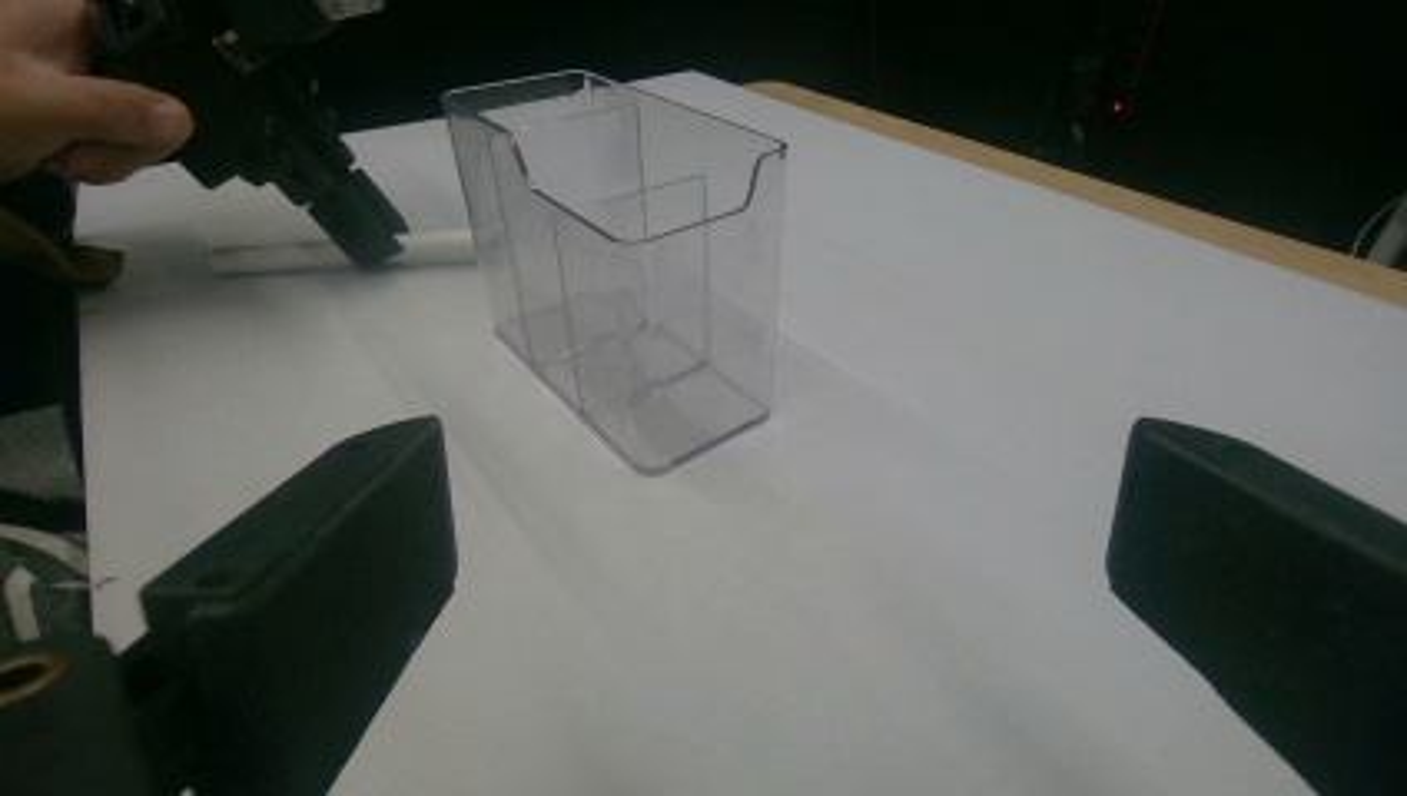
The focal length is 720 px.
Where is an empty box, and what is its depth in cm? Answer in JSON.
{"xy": [638, 250], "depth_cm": 19.7}
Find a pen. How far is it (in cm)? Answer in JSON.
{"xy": [273, 257], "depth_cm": 36.6}
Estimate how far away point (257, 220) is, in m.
0.423
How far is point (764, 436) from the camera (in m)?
0.267
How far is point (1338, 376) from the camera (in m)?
0.297
